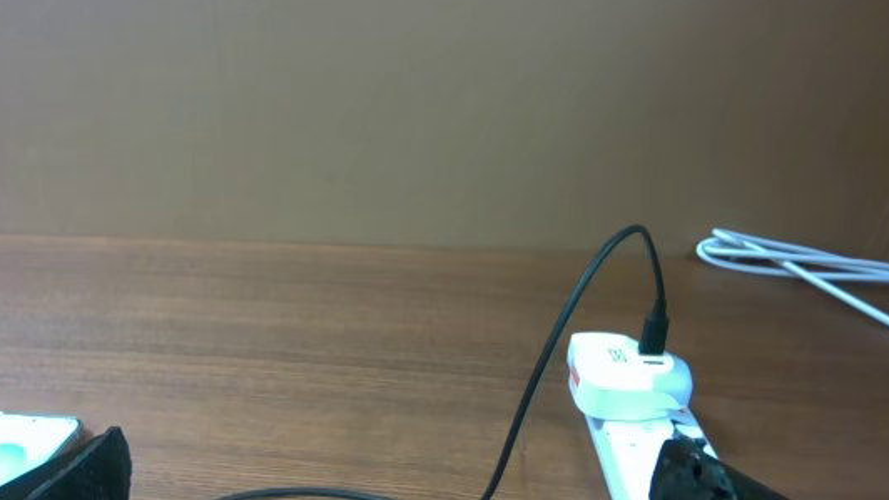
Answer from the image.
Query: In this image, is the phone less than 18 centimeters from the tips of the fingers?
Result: no
